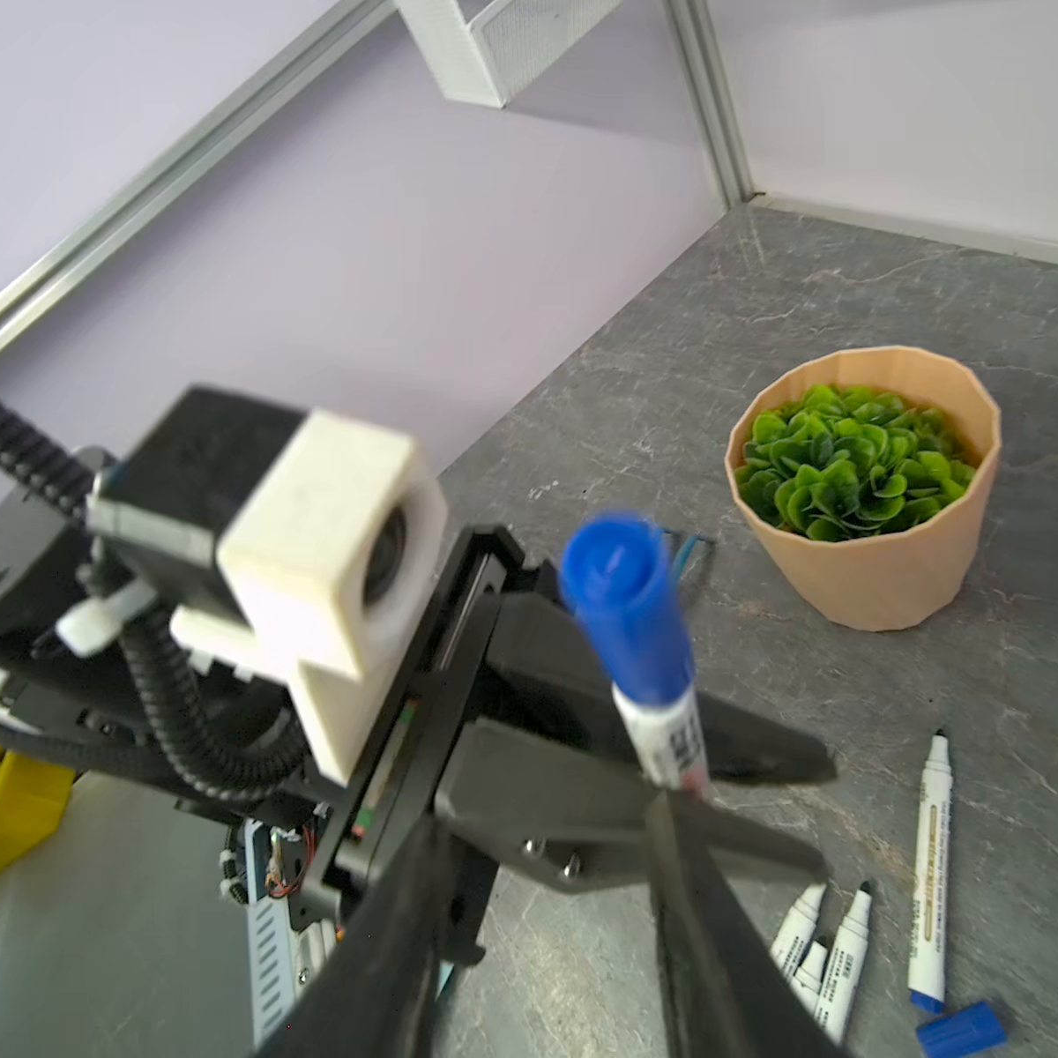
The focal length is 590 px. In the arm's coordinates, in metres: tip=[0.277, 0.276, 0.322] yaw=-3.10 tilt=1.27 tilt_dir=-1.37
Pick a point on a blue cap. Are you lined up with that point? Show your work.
Blue cap: pixel (618, 585)
Where the gripper would land if it went straight down: (829, 1023)
Error right in the picture ≈ 0.028 m (measured parallel to the ground, though from here the point appears left of the landing spot)
Error up in the picture ≈ 0.019 m
Picture right, in the arm's axes = (cos(yaw), sin(yaw)) = (cos(-3.10), sin(-3.10)) = (-0.999, -0.042)
Picture up, in the arm's axes = (-sin(yaw), cos(yaw)) = (0.042, -0.999)
Move = error right × picture right + error up × picture up = 0.028 × (-0.999, -0.042) + 0.019 × (0.042, -0.999) = (-0.027, -0.020) m
Target = tip + move = (0.277, 0.276) + (-0.027, -0.020) = (0.250, 0.256) m
Length of the move = √((-0.027)² + (-0.020)²) = 0.034 m
Lined up (within 0.02 m)? 0.034 ≥ 0.02, so no
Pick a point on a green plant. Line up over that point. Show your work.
Green plant: pixel (853, 468)
Where the gripper would land if it went straight down: (829, 1023)
Error right in the picture ≈ 0.097 m
Error up in the picture ≈ 0.203 m
Picture right, in the arm's axes = (cos(yaw), sin(yaw)) = (cos(-3.10), sin(-3.10)) = (-0.999, -0.042)
Picture up, in the arm's axes = (-sin(yaw), cos(yaw)) = (0.042, -0.999)
Move = error right × picture right + error up × picture up = 0.097 × (-0.999, -0.042) + 0.203 × (0.042, -0.999) = (-0.088, -0.207) m
Target = tip + move = (0.277, 0.276) + (-0.088, -0.207) = (0.189, 0.069) m
Length of the move = √((-0.088)² + (-0.207)²) = 0.225 m
Lined up to begin with (within 0.02 m)? 0.225 ≥ 0.02, so no
